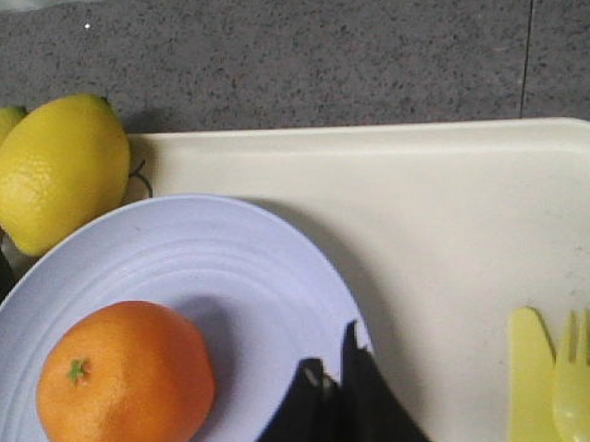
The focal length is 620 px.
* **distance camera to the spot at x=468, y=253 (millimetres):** 266
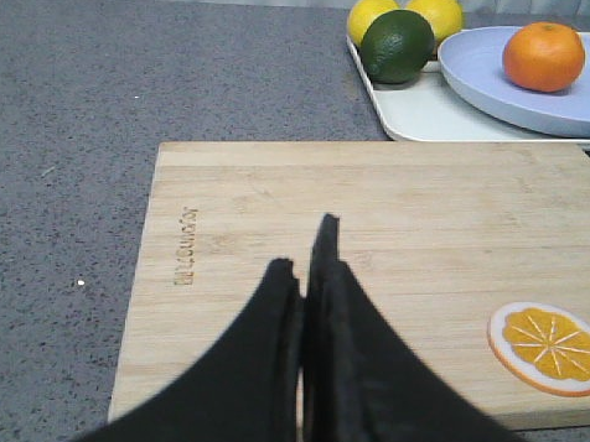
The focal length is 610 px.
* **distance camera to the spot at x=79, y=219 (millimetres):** 398
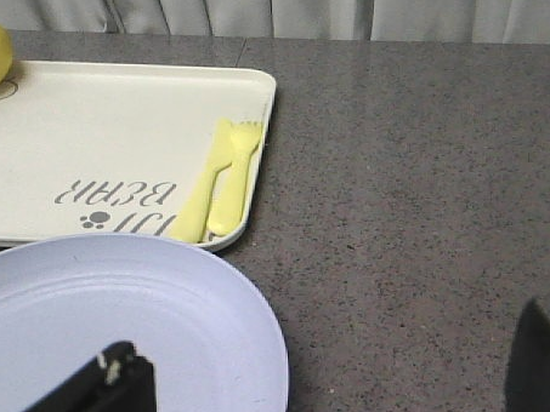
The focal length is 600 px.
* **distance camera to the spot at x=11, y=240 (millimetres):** 404
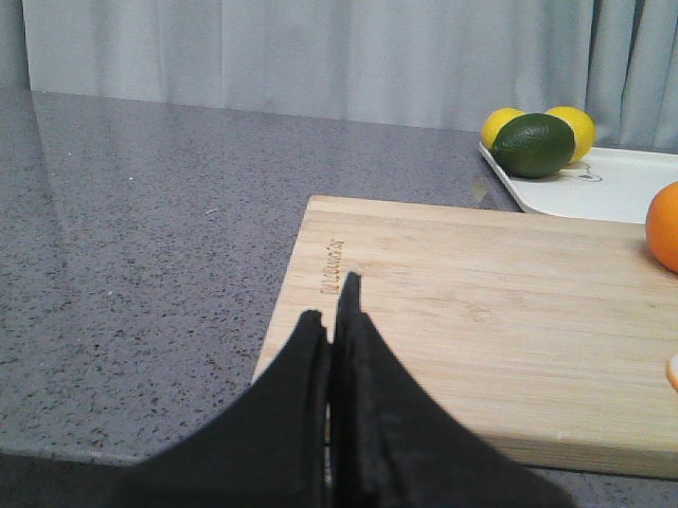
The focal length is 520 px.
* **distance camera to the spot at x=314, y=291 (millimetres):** 278
